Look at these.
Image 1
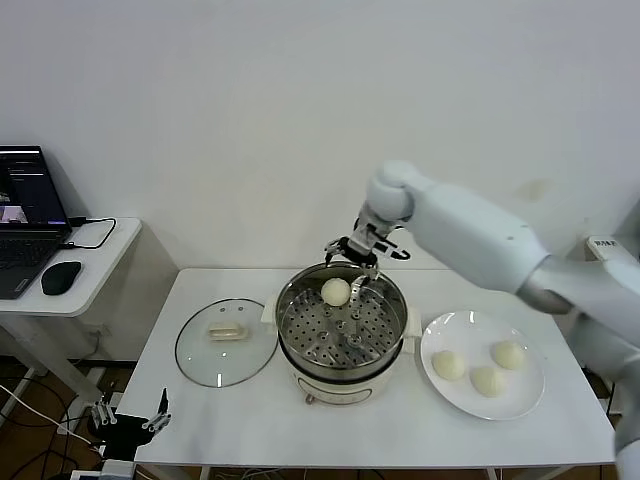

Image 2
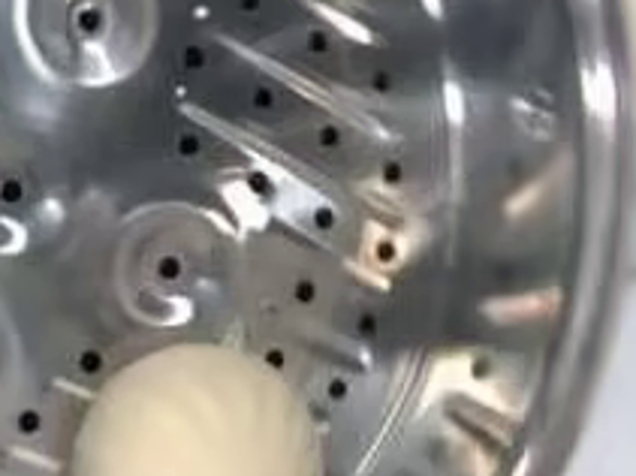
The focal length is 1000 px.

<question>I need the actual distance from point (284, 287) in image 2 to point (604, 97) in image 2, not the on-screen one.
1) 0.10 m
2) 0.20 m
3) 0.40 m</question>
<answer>1</answer>
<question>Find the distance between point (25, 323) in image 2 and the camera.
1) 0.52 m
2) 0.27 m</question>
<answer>2</answer>
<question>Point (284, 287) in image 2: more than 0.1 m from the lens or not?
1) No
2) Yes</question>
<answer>2</answer>
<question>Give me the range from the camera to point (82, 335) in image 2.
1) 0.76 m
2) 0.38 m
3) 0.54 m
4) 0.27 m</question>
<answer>4</answer>
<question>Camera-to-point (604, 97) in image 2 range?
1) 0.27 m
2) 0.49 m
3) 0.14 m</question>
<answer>1</answer>
